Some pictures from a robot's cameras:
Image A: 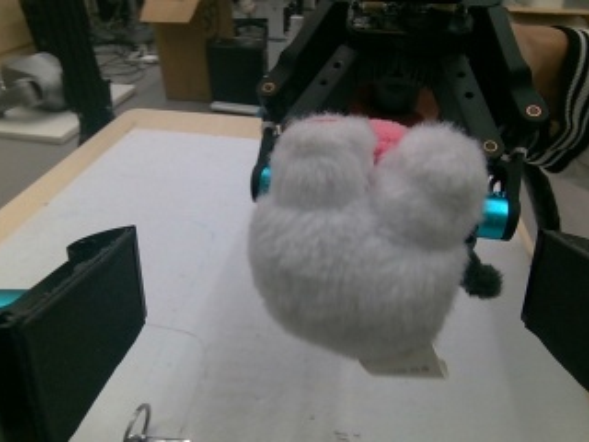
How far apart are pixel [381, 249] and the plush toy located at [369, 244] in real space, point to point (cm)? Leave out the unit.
0.3
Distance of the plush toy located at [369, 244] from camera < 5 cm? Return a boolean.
False
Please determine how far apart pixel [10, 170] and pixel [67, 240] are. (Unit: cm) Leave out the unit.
162.3
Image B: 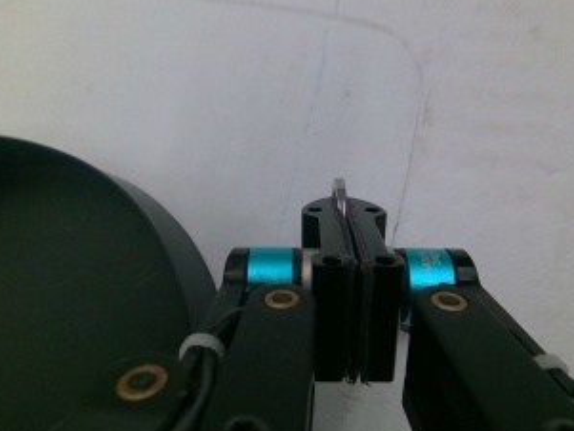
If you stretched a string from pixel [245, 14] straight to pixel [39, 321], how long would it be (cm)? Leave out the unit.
13.4
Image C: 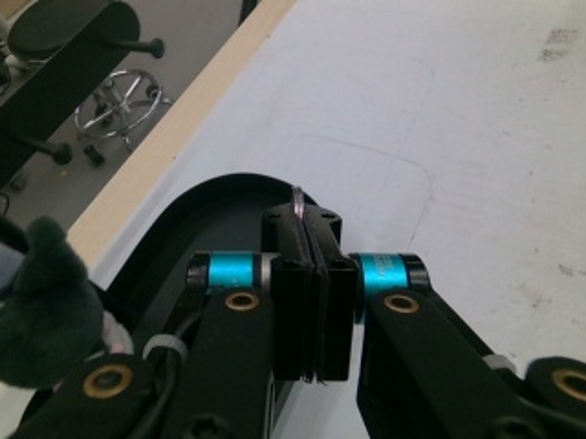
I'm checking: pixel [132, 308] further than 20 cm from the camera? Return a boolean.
True
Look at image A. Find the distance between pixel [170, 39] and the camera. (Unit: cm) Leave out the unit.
210.1
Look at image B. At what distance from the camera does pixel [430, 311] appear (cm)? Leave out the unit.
6.9
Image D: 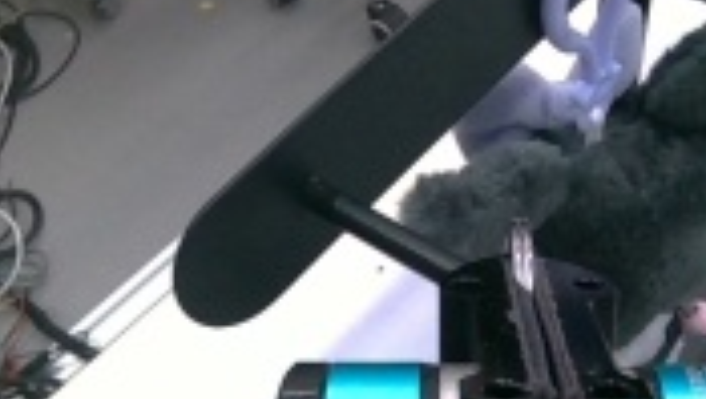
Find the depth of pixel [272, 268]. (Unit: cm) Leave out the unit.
13.5
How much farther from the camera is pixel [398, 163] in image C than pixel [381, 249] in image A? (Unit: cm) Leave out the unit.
27.6
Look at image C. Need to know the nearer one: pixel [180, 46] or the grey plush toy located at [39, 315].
grey plush toy located at [39, 315]
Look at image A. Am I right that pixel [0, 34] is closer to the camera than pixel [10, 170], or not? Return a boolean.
False
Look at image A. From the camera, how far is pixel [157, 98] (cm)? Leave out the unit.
234.3
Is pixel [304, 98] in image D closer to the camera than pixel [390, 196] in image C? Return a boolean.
False
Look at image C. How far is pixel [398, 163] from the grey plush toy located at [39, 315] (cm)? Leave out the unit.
28.9
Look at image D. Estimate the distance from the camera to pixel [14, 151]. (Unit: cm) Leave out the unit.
135.0
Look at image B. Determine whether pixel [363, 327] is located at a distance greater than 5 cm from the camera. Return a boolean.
True
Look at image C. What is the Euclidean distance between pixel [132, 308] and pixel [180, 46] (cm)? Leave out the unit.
152.5
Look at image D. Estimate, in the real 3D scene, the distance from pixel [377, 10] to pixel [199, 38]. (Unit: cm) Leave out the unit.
28.8
